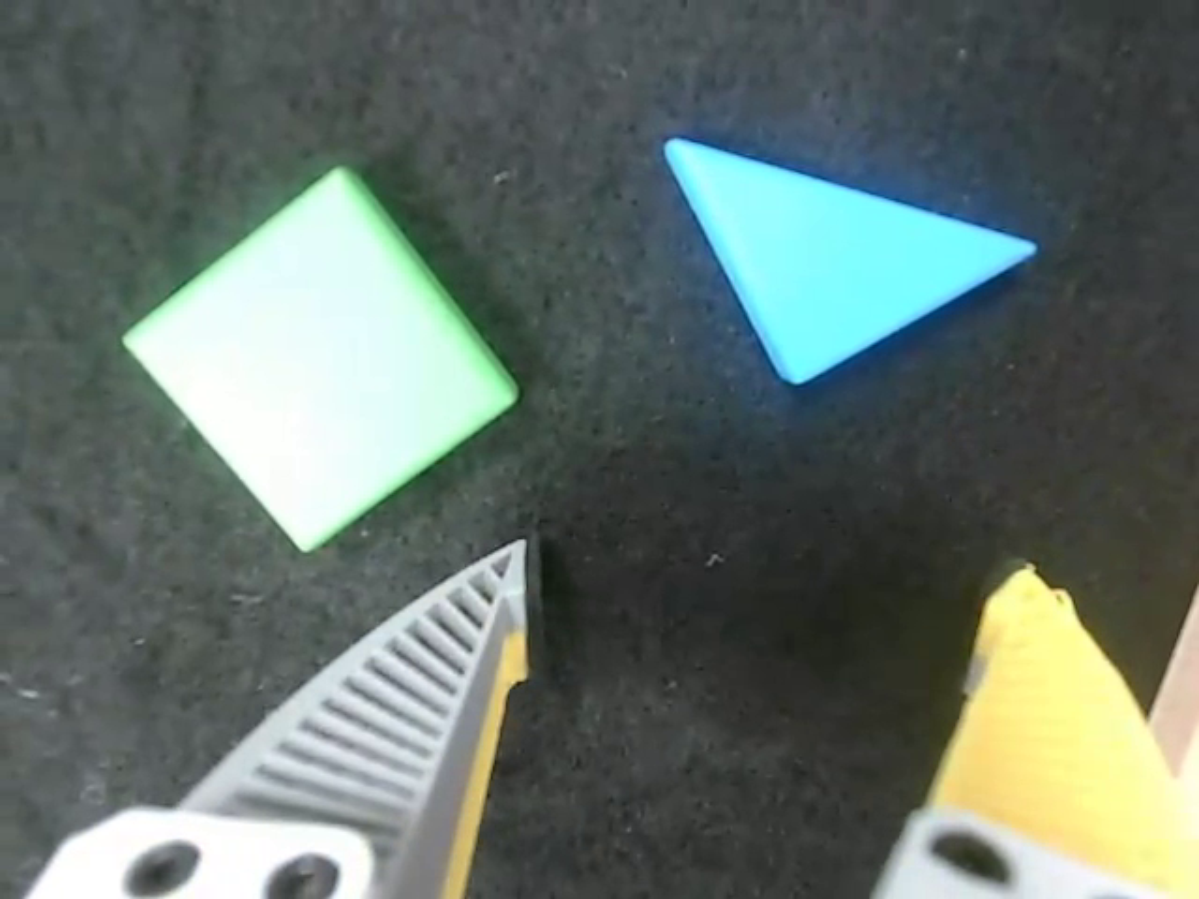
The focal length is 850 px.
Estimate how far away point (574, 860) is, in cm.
13.5
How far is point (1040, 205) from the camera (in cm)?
11.3
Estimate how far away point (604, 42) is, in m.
0.107
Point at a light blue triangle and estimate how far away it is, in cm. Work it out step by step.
Pixel: (834, 253)
Opposite edges: (794, 385), (852, 189)
Size in the image = √((852 - 794)² + (385 - 189)²) = 204 px
Actual size ≈ 2.5 cm
Distance = focal length × actual size / size in the image = 850 × 2.5 / 204 = 10.4 cm
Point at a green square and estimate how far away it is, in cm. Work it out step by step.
Pixel: (319, 356)
Opposite edges: (232, 249), (411, 477)
Size in the image = √((411 - 232)² + (477 - 249)²) = 290 px
Actual size ≈ 3.5 cm
Distance = focal length × actual size / size in the image = 850 × 3.5 / 290 = 10.3 cm
